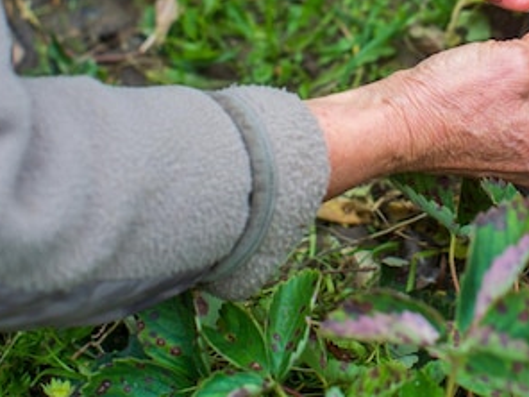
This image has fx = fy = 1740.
What's the z-distance of the fleece sleeve cuff at (272, 185) from the camera?
Approximately 89.9 centimetres.
how long is the thing, the fleece sleeve cuff at (272, 185)
Approximately 10.7 centimetres.
